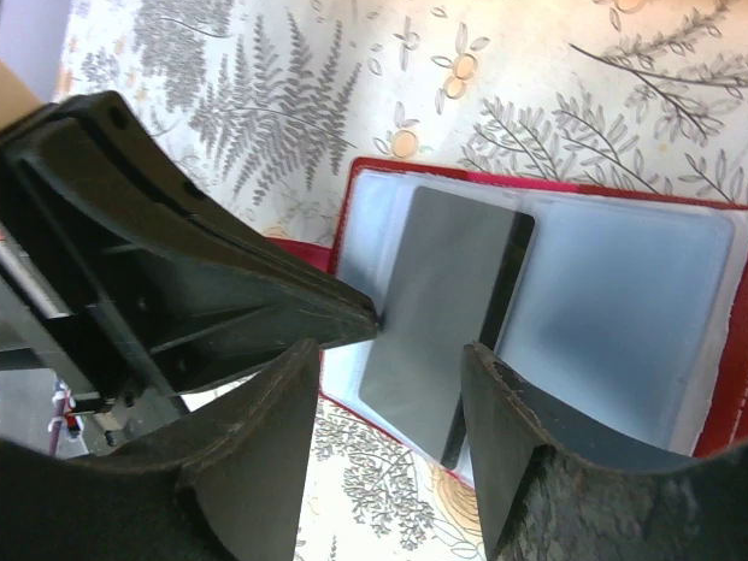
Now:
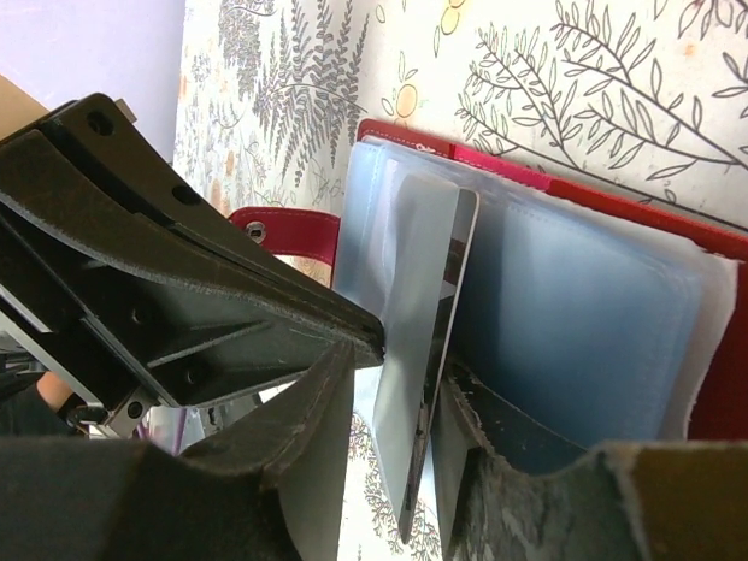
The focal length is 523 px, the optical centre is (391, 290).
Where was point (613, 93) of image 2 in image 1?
[605, 166]
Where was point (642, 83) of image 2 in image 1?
[628, 163]
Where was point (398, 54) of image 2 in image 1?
[395, 104]
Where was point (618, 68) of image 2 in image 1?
[609, 150]
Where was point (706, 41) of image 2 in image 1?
[674, 144]
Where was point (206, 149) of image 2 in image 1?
hidden
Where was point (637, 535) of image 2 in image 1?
on the gripper
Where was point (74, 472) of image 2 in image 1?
on the gripper
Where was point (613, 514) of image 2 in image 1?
on the gripper
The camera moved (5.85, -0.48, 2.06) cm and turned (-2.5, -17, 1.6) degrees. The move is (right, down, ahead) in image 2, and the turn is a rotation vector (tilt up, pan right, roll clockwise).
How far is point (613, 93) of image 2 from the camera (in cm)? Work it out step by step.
In image 1: (605, 166)
Lens distortion: small
With the camera's turn undone = (605, 166) rotated by (2.5, 17, -1.6) degrees = (818, 105)
Disparity in x = 818 - 613 = 205 px
Pixels from centre = 818 - 391 = 427 px
Depth = (focal length * move right - pixels from centre * move ahead) / disparity = (523 * 5.85 - 427 * 2.06) / 205 = (3059.55 - 879.62) / 205 = 2179.93 / 205 = 10.6 cm
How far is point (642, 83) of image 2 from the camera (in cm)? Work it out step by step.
In image 1: (628, 163)
Lens distortion: small
With the camera's turn undone = (628, 163) rotated by (2.5, 17, -1.6) degrees = (852, 98)
Disparity in x = 852 - 642 = 210 px
Pixels from centre = 852 - 391 = 461 px
Depth = (focal length * move right - pixels from centre * move ahead) / disparity = (523 * 5.85 - 461 * 2.06) / 210 = (3059.55 - 949.66) / 210 = 2109.89 / 210 = 10.0 cm
